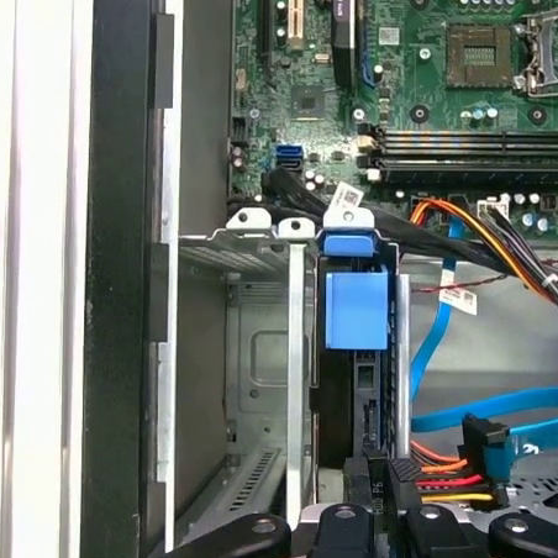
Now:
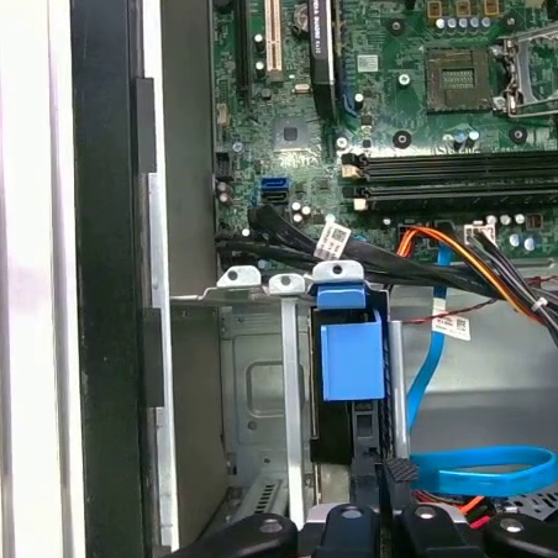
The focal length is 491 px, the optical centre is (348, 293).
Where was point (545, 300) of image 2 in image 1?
[556, 276]
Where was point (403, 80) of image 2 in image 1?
[423, 55]
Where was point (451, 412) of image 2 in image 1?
[454, 392]
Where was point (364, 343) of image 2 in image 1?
[370, 293]
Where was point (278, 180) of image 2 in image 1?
[293, 148]
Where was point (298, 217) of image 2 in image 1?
[311, 186]
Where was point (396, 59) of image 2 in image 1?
[418, 34]
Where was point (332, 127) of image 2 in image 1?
[350, 98]
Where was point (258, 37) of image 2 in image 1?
[281, 4]
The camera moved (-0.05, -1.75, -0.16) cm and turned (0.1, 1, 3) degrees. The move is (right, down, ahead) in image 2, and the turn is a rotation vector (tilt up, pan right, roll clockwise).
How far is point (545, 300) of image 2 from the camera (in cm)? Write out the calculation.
Same point in image 1: (556, 276)
Lens distortion: small
Without the rotation = (556, 276) rotated by (-0.1, -1, -3) degrees = (545, 266)
Parallax in y = 266 - 300 = -34 px
Pixels from centre = 266 - 293 = -27 px
Depth = (focal length × move down - pixels from centre × move ahead) / parallax = (491 × (-1.75) - (-27) × (-0.16)) / (-34) = (-859.25 - 4.32) / (-34) = -863.57 / (-34) = 25.4 cm
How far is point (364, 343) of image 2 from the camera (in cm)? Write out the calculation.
Same point in image 1: (370, 293)
Lens distortion: small
Without the rotation = (370, 293) rotated by (-0.1, -1, -3) degrees = (361, 293)
Parallax in y = 293 - 343 = -50 px
Pixels from centre = 293 - 293 = 0 px
Depth = (focal length × move down - pixels from centre × move ahead) / parallax = (491 × (-1.75) - 0 × (-0.16)) / (-50) = (-859.25 - 0) / (-50) = -859.25 / (-50) = 17.2 cm
